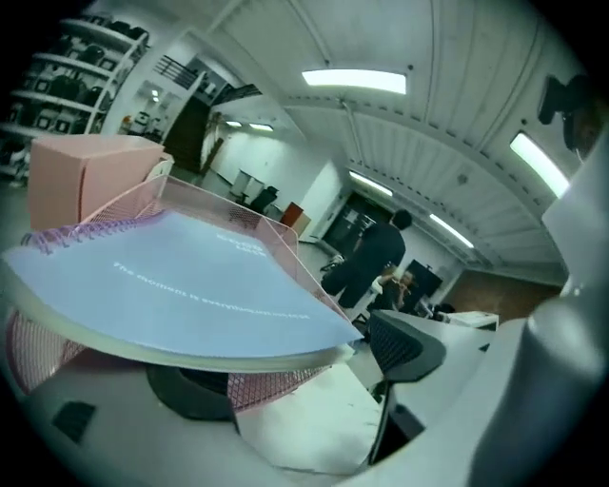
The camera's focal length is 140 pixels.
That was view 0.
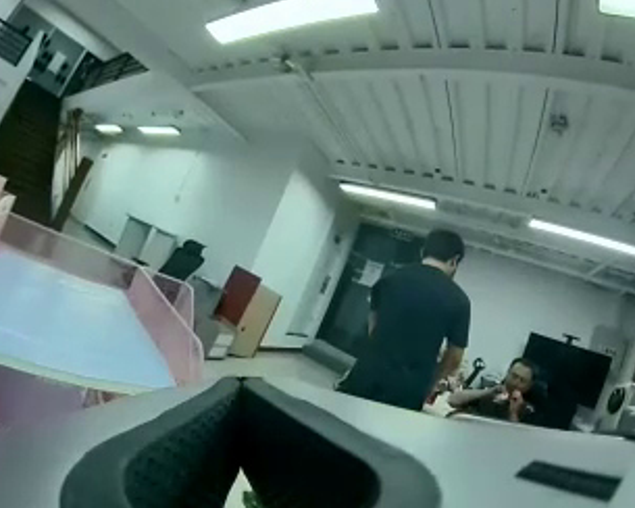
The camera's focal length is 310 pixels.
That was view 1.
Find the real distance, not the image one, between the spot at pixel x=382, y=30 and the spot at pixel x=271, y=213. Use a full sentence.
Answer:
The real-world distance between the spot at pixel x=382, y=30 and the spot at pixel x=271, y=213 is approximately 2.30 metres.
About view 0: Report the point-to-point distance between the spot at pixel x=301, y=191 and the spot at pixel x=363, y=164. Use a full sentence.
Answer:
The real-world distance between the spot at pixel x=301, y=191 and the spot at pixel x=363, y=164 is approximately 1.74 metres.
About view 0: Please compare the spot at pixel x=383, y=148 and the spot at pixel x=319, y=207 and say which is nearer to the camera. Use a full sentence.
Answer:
Looking at the spot at pixel x=383, y=148 and the spot at pixel x=319, y=207, the camera sits closer to the spot at pixel x=383, y=148.
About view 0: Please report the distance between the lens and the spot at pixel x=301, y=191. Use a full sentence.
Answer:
In camera coordinates, the spot at pixel x=301, y=191 has a depth of 3.34 metres.
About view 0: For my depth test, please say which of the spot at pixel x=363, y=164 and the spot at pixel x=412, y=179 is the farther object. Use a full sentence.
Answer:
Of the spot at pixel x=363, y=164 and the spot at pixel x=412, y=179, the one sitting further away is the spot at pixel x=363, y=164.
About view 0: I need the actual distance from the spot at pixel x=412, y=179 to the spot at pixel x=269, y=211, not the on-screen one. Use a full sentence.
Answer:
Between the spot at pixel x=412, y=179 and the spot at pixel x=269, y=211, the distance is 3.22 metres.
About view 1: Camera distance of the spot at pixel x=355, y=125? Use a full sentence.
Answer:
The depth of the spot at pixel x=355, y=125 is 3.21 metres.
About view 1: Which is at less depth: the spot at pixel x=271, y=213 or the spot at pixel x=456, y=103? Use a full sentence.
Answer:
Looking at the spot at pixel x=271, y=213 and the spot at pixel x=456, y=103, the camera sits closer to the spot at pixel x=456, y=103.
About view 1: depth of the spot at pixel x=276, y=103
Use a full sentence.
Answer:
The spot at pixel x=276, y=103 appears at a camera distance of 3.25 metres.
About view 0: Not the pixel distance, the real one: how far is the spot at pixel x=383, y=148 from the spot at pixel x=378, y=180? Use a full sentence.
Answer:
The 3D distance between the spot at pixel x=383, y=148 and the spot at pixel x=378, y=180 comes to 1.00 metres.
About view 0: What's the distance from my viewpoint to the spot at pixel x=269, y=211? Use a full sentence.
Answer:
Judging by eye, the spot at pixel x=269, y=211 is 3.27 metres from the camera.
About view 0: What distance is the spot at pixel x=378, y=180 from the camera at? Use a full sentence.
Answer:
Seen from the camera, the spot at pixel x=378, y=180 lies at a depth of 3.15 metres.
